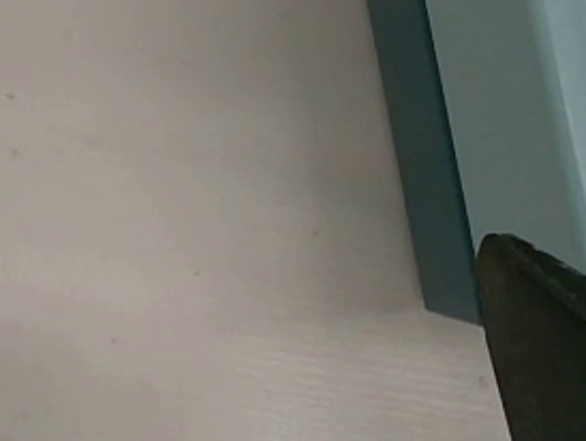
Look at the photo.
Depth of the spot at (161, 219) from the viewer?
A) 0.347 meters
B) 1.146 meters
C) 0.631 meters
A)
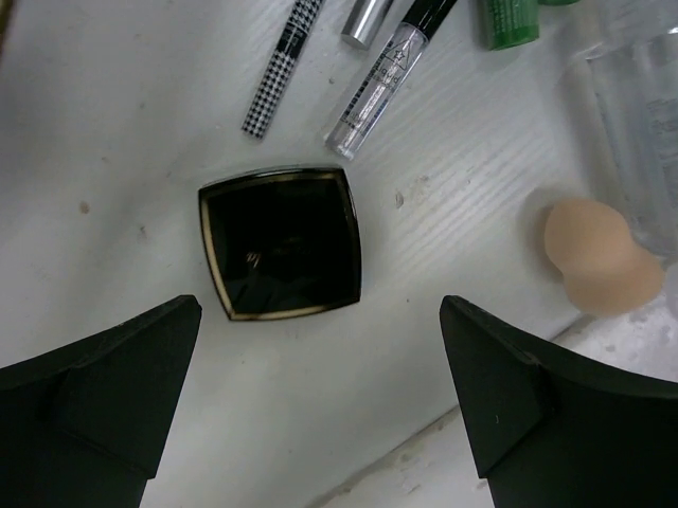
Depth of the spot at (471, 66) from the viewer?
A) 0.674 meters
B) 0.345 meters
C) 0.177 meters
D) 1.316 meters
C)
